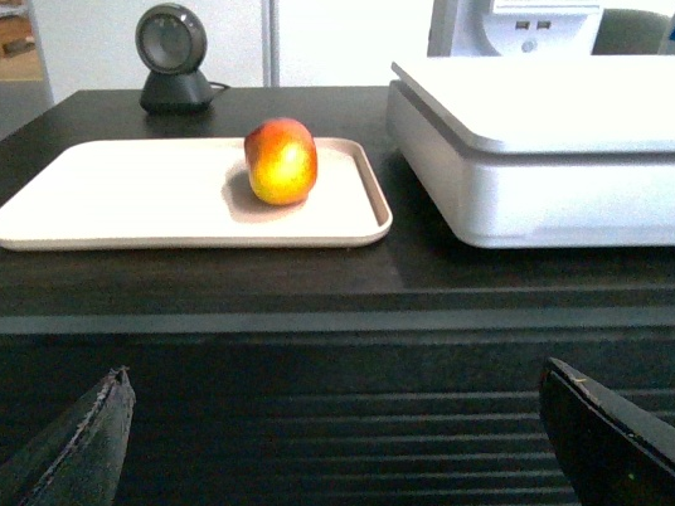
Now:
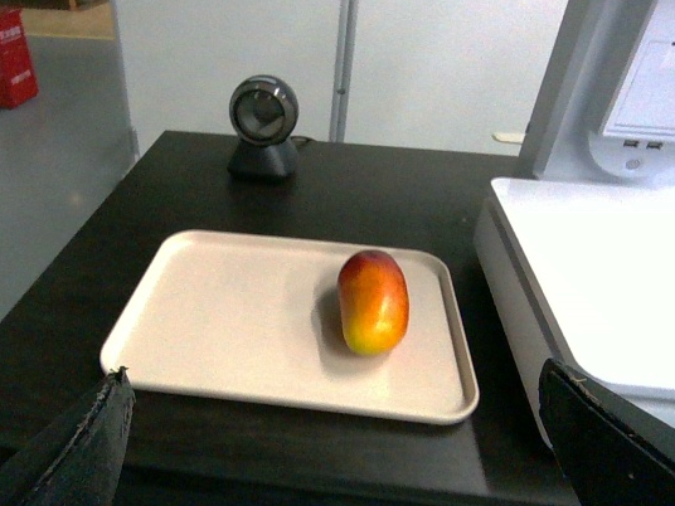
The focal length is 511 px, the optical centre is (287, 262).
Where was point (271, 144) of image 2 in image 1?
[181, 72]
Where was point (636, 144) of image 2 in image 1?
[527, 25]
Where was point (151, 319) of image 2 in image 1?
[47, 202]
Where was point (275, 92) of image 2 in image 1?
[181, 18]
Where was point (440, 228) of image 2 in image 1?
[355, 129]
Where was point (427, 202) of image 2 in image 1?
[342, 115]
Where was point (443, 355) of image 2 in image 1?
[358, 203]
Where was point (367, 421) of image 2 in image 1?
[277, 252]
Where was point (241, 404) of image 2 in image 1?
[141, 253]
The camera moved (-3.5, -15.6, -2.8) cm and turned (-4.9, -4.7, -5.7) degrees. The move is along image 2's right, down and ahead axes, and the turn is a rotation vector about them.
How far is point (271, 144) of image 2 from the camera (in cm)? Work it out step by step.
Same point in image 1: (181, 72)
Lens distortion: small
Corrected for the turn = (181, 72) rotated by (4.9, 4.7, 5.7) degrees = (243, 15)
Parallax in y = 15 - 144 = -129 px
Pixels from centre = 15 - 262 = -247 px
Depth = (focal length · move down - pixels from centre · move ahead) / parallax = (511 · (-15.6) - (-247) · (-2.8)) / (-129) = (-7971.6 - 691.6) / (-129) = -8663.2 / (-129) = 67.2 cm
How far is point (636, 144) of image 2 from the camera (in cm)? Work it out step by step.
Same point in image 1: (527, 25)
Lens distortion: small
Corrected for the turn = (527, 25) rotated by (4.9, 4.7, 5.7) degrees = (620, -13)
Parallax in y = -13 - 144 = -157 px
Pixels from centre = -13 - 262 = -275 px
Depth = (focal length · move down - pixels from centre · move ahead) / parallax = (511 · (-15.6) - (-275) · (-2.8)) / (-157) = (-7971.6 - 770) / (-157) = -8741.6 / (-157) = 55.7 cm
